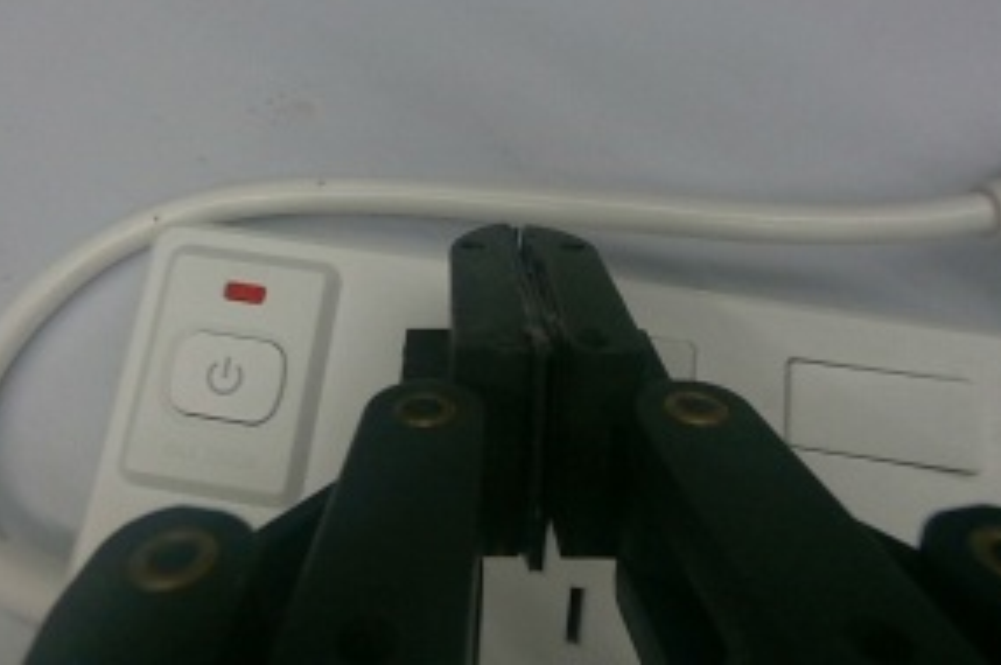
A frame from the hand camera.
Moving the power button horizontally to reach the white power strip: right or left? Right
Which direction in the image, down or up, should the white power strip be moved toward the small red light? Up
I'm trying to figure out the layout here. Is the white power strip on the left or the right of the small red light in the photo? Right
With the gripper camera view in mind, would the power button be wider than 40 mm? Answer yes or no. No
